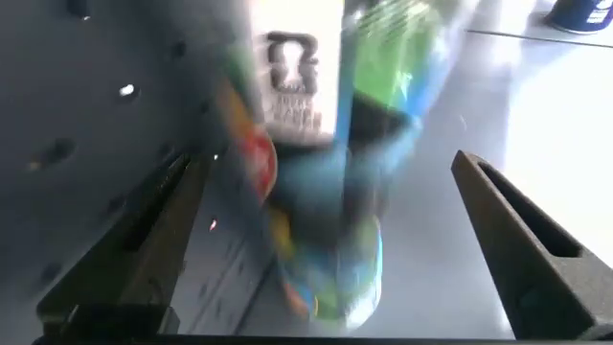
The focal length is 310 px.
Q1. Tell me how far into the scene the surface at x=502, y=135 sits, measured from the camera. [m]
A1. 0.305 m

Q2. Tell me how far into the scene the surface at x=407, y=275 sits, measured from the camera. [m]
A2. 0.217 m

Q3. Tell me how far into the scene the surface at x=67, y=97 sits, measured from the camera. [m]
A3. 0.075 m

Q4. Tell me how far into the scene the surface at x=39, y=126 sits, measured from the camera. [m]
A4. 0.071 m

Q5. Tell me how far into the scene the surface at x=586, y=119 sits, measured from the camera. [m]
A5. 0.313 m

